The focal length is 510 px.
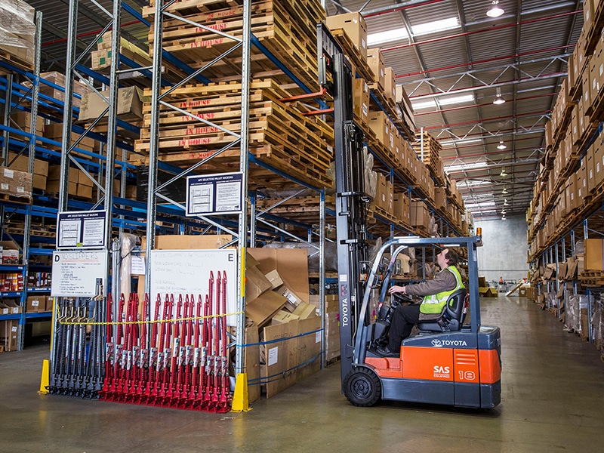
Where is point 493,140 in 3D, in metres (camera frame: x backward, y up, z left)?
(-24.25, 4.10, -9.07)

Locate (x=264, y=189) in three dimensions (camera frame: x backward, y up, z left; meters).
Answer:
(-8.65, 0.63, 0.63)

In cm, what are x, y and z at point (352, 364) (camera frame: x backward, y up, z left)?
(-556, -150, -55)

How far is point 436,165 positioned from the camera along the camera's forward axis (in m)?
16.0

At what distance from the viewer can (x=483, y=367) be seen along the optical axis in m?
4.99

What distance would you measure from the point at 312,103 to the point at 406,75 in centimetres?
929

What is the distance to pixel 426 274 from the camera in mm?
14719

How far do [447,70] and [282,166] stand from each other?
40.4 feet

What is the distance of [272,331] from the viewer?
5992 mm

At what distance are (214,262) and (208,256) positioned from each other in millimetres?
99

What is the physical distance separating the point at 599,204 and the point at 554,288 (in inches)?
504

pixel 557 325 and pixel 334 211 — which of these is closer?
pixel 334 211

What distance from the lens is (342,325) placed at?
589 centimetres

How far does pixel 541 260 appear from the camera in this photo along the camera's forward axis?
24.3 meters

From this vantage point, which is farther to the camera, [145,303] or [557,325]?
[557,325]

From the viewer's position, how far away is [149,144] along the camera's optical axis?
601 centimetres

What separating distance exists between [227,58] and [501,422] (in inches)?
199

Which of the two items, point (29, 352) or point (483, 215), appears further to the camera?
point (483, 215)

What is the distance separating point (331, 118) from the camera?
32.6ft

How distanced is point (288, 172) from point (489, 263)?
39.9 m

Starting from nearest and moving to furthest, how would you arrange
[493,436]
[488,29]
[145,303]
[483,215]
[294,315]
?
[493,436], [145,303], [294,315], [488,29], [483,215]

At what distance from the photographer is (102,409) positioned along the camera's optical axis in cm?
531

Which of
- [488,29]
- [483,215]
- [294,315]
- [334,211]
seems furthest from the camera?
[483,215]
